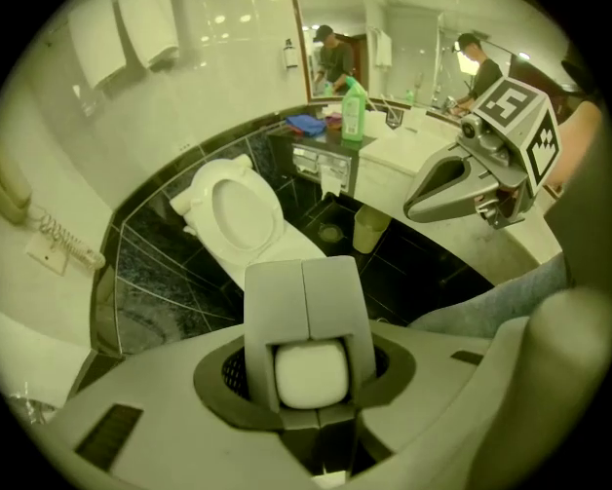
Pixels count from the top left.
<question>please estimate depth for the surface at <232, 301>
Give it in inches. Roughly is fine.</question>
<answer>roughly 38 in</answer>
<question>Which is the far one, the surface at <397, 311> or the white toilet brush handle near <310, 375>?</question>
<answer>the surface at <397, 311></answer>
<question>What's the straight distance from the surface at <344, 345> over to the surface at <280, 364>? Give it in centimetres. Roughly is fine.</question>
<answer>roughly 4 cm</answer>
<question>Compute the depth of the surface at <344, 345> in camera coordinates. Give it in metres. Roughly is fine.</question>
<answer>roughly 0.07 m</answer>
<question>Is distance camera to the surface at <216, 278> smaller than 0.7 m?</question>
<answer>no</answer>
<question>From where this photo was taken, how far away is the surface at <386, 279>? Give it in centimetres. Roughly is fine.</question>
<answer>roughly 97 cm</answer>
